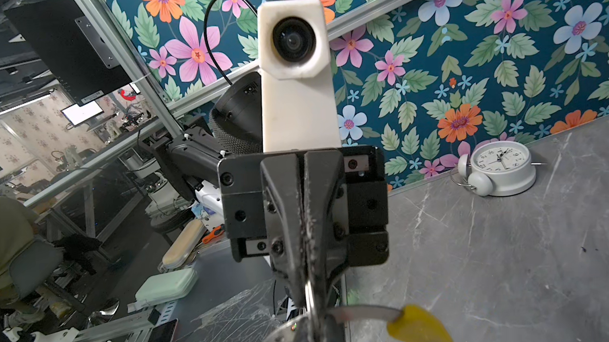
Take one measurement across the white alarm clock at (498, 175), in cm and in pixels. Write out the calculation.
Actual size ≈ 11.6 cm
Edge pixels: (488, 143), (505, 196)
Apparent size = sqrt((505 - 488)^2 + (196 - 143)^2) = 56 px
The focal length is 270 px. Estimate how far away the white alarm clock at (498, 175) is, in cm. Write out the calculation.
Depth = focal length * actual size / apparent size = 270 * 11.6 / 56 = 55.9 cm
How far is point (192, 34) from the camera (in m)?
0.588
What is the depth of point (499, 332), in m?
0.378
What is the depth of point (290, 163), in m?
0.138
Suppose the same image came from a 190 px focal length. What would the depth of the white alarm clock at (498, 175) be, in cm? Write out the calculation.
Depth = focal length * actual size / apparent size = 190 * 11.6 / 56 = 39.4 cm
